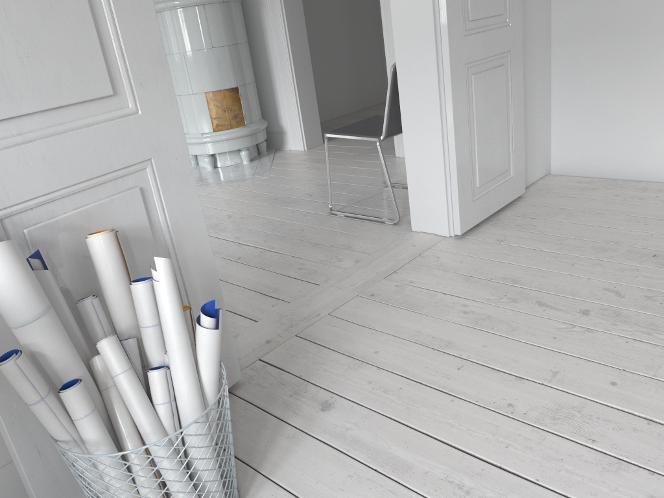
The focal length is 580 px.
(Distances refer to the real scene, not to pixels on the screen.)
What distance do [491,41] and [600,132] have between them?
1014 mm

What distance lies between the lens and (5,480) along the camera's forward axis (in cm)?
139

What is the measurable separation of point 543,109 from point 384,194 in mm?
1019

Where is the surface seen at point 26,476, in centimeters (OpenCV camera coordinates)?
(-67, 51, 127)

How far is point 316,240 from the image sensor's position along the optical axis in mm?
2937

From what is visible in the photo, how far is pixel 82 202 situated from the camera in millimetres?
1323

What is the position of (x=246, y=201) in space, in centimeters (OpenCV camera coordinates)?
(-56, -30, 378)

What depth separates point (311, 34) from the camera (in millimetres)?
5933

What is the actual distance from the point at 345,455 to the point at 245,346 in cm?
69

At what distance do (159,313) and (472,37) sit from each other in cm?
187

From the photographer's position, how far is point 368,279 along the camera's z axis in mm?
2417

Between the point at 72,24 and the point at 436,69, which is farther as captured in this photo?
the point at 436,69

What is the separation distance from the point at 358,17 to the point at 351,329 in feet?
17.1

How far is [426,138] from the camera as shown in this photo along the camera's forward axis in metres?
2.61

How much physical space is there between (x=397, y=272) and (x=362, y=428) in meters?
1.00

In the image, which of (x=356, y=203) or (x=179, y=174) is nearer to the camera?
(x=179, y=174)

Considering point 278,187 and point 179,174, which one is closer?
point 179,174

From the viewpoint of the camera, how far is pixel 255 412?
1.70 m

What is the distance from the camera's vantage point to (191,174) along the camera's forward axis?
5.16 ft

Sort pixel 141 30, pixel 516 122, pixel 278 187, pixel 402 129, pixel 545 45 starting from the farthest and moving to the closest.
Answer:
1. pixel 278 187
2. pixel 545 45
3. pixel 516 122
4. pixel 402 129
5. pixel 141 30

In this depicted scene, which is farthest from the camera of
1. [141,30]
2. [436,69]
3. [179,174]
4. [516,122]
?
[516,122]

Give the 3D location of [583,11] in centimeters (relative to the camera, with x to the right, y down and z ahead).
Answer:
(132, -124, 302)

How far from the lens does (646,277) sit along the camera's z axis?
2.10 m
